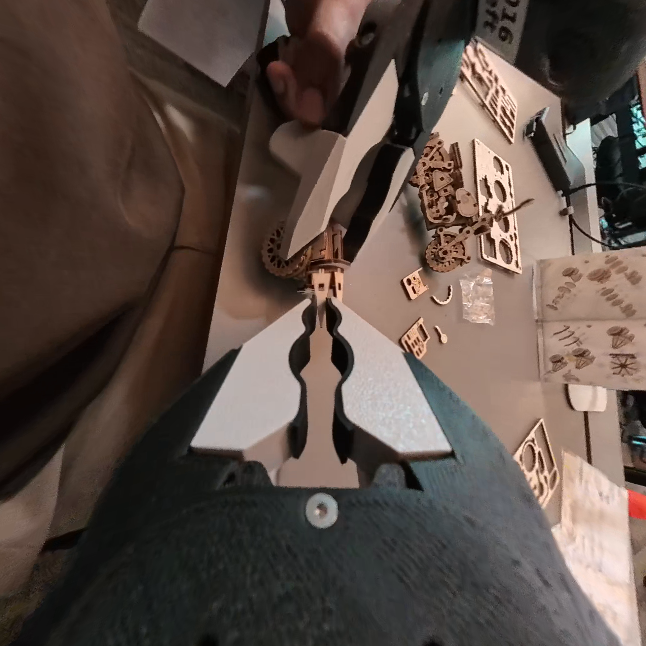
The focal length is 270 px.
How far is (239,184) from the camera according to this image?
0.593 feet

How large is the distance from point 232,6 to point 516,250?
87.2 cm

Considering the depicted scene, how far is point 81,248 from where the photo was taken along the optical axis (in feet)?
0.378

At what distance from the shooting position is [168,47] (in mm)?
655

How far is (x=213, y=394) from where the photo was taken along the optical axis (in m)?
0.078

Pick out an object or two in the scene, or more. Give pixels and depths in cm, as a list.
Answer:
- finished wooden motorcycle (444, 209): 25.4 cm
- paper instruction sheet (590, 314): 35.4 cm
- small plastic bag (477, 300): 30.2 cm

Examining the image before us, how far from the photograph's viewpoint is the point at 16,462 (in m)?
0.142

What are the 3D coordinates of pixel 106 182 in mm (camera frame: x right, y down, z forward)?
(-98, -64, 123)

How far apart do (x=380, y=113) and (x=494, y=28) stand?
0.079 metres

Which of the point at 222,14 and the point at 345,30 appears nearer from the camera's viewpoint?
the point at 345,30

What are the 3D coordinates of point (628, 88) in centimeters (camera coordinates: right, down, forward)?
(165.5, -126.8, 146.9)

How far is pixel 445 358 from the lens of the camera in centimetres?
27.3

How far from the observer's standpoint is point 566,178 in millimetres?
467

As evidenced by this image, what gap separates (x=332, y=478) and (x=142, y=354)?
0.526 feet

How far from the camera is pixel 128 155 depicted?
14.2 centimetres

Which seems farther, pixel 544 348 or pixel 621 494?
pixel 621 494

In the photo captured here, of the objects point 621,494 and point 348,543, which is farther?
point 621,494

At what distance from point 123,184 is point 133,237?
0.028m
